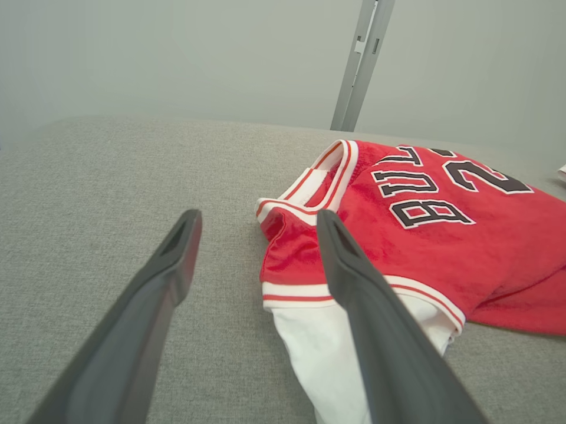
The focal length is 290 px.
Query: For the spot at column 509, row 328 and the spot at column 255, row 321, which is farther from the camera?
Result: The spot at column 509, row 328.
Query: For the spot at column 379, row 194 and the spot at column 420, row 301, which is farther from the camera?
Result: The spot at column 379, row 194.
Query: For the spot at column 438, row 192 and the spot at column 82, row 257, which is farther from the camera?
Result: The spot at column 438, row 192.
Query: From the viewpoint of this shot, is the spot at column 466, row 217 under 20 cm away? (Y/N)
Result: N.
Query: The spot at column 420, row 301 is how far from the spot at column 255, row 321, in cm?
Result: 11.1 cm.
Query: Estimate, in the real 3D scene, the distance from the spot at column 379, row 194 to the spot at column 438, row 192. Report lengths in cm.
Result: 5.8 cm.
